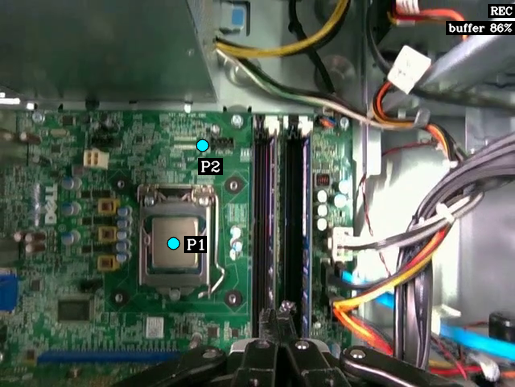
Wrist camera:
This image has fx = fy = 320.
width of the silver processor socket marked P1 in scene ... 30 mm
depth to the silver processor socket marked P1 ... 206 mm
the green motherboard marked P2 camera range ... 214 mm
